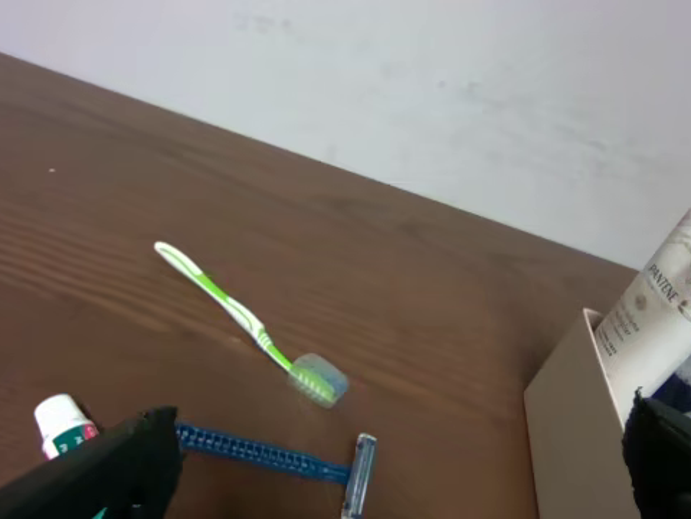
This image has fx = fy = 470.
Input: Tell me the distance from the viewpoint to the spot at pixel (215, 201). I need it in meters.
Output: 0.461 meters.
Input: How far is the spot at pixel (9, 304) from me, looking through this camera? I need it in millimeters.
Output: 301 millimeters.
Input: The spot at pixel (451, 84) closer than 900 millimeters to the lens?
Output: Yes.
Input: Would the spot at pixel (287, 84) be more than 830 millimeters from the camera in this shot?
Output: No.
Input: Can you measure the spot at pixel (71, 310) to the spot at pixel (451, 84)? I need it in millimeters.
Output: 439 millimeters.
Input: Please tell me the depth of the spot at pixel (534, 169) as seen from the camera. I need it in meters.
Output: 0.571 meters.
